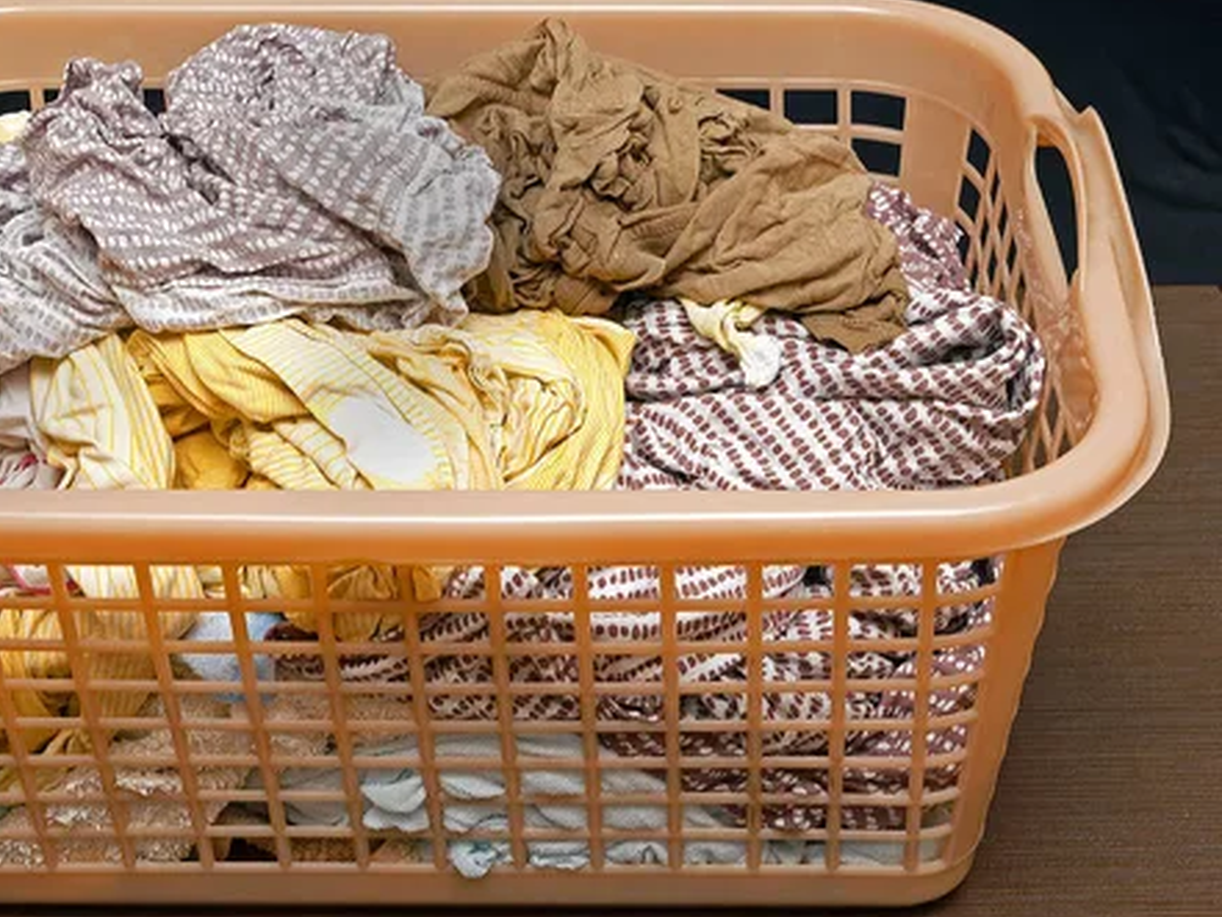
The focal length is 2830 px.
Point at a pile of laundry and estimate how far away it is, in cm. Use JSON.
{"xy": [417, 372], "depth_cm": 115.6}
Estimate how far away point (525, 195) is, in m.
1.24
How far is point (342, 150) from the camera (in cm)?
117.7
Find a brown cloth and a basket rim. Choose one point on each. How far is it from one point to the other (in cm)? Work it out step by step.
Brown cloth: pixel (666, 192), depth ≈ 122.9 cm
Basket rim: pixel (411, 513), depth ≈ 99.3 cm
Offset in the image plane ≈ 17.3 cm
Depth offset = 122.9 - 99.3 = 23.6 cm
Distance = √(offset in the image plane² + depth offset²) = √(17.3² + 23.6²) = 29.3 cm
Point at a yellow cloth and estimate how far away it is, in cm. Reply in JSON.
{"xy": [392, 422], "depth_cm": 112.0}
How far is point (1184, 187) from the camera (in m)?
1.54
